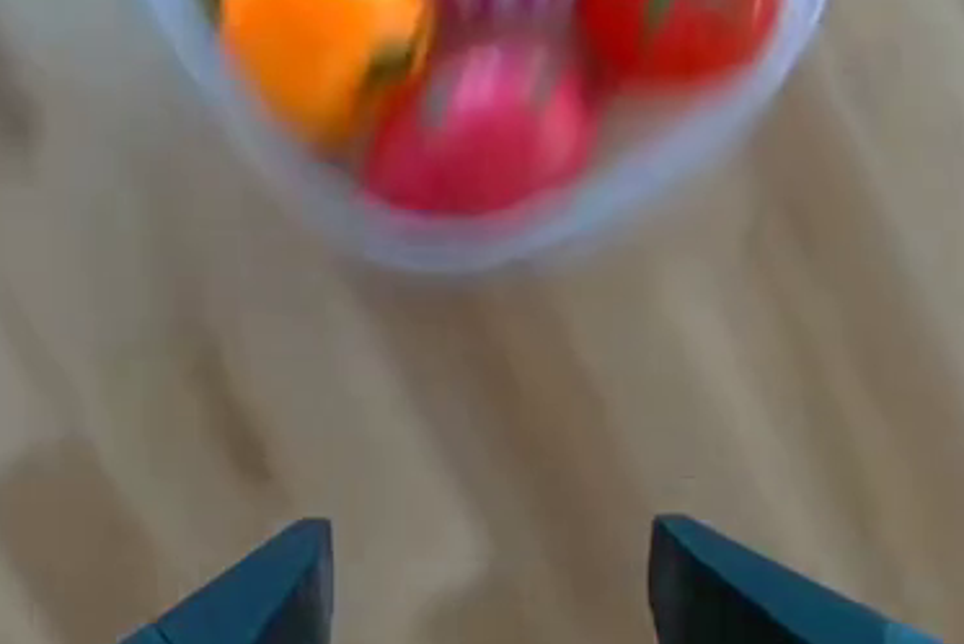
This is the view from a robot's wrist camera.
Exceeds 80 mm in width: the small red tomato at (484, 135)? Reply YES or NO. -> NO.
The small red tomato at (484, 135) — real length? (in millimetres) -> Around 65 mm.
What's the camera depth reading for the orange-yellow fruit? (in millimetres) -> Around 211 mm.
